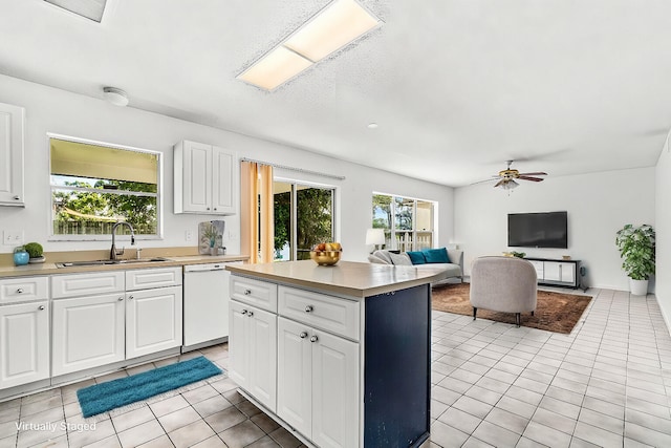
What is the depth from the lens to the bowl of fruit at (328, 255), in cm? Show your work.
Edge pixels: (310, 253), (342, 253)
Actual size parallel to the image plane ≈ 23.1 cm
Size in the image = 342 − 310 = 32 px
Focal length ≈ 320 px
Depth = focal length × actual size ÷ size in the image = 320 × 23.1 ÷ 32 = 231.0 cm
